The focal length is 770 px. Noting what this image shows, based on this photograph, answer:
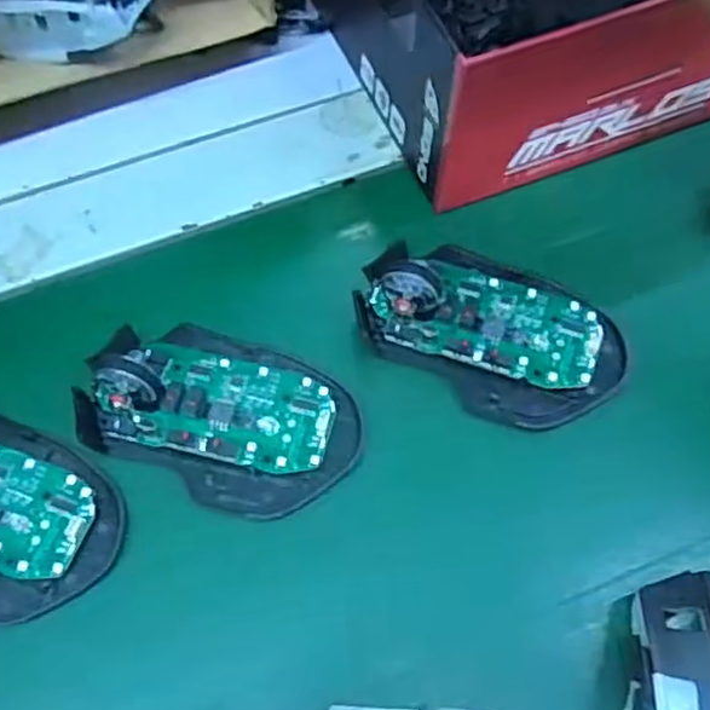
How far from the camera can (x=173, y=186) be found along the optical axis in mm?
386

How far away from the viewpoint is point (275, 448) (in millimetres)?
314

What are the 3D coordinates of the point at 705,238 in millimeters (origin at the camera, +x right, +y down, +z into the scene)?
(167, -55, 380)

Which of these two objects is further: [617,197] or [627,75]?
[617,197]

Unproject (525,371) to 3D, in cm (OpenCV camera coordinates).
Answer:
(7.3, 0.8, 33.3)

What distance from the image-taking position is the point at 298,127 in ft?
1.338

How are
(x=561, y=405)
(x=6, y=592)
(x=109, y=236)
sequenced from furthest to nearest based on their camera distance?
1. (x=109, y=236)
2. (x=561, y=405)
3. (x=6, y=592)

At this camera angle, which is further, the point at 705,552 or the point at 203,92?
the point at 203,92

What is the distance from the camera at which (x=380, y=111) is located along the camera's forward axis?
41.0 cm

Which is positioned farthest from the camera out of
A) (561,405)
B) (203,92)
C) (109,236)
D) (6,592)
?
(203,92)

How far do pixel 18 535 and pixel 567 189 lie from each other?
0.308 metres

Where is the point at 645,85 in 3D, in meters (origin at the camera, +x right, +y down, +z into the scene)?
(0.132, -0.122, 0.369)

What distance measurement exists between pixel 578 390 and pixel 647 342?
0.071 metres

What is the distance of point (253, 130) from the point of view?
1.335 feet

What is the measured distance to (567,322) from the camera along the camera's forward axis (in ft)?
1.133

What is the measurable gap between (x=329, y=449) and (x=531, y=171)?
172mm

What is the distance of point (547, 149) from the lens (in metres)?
0.373

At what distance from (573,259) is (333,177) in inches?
5.03

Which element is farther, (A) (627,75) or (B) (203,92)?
(B) (203,92)

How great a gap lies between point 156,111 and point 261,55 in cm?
6.6

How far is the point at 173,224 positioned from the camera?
14.80 inches

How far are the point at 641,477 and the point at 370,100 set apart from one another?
0.234 m

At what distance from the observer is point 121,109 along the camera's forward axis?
1.355ft
